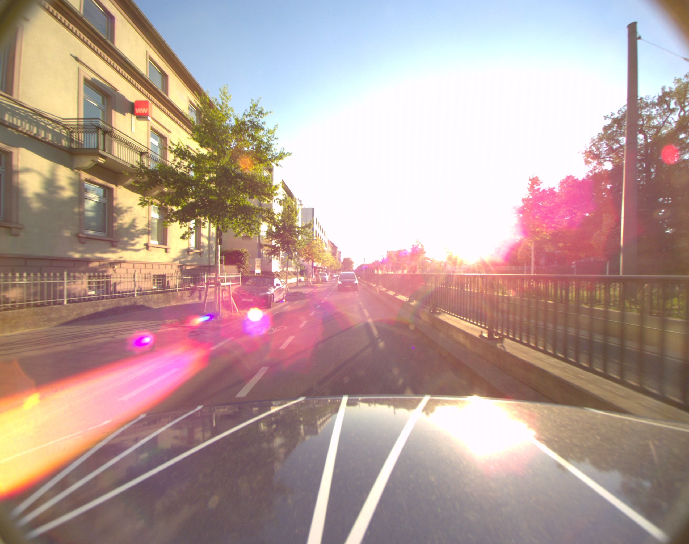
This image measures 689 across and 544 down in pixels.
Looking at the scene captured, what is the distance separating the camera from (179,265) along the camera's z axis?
13.5 m

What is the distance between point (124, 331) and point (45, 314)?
1.64 metres

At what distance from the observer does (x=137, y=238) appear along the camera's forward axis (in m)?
10.8

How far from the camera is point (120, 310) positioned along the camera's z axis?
25.7 feet

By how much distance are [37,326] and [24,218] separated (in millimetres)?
3731

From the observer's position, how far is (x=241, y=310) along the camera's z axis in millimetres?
10670

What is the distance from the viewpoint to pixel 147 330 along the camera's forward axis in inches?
259

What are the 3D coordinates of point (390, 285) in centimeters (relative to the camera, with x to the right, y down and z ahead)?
(233, 56, 1276)

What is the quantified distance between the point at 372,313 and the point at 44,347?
8702mm

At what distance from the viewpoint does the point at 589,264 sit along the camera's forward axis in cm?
3892

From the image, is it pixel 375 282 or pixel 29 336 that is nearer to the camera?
pixel 29 336

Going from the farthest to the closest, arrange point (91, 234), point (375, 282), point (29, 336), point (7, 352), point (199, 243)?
point (375, 282) → point (199, 243) → point (91, 234) → point (29, 336) → point (7, 352)

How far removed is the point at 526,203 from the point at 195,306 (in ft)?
55.3

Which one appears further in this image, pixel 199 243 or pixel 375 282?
pixel 375 282

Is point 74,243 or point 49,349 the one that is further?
point 74,243

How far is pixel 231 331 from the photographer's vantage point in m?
7.14

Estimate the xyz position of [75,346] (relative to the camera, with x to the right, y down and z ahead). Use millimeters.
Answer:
(-5782, 1525, 5165)

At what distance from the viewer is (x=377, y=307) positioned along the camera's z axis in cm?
1114

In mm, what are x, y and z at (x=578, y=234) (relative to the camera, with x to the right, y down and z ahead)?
(37126, -6462, 38623)

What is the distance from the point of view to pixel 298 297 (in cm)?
1672

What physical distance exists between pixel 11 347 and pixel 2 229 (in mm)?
3983

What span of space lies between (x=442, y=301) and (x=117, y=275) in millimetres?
12388

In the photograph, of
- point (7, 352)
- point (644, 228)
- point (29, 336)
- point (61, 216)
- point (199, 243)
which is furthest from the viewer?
point (644, 228)
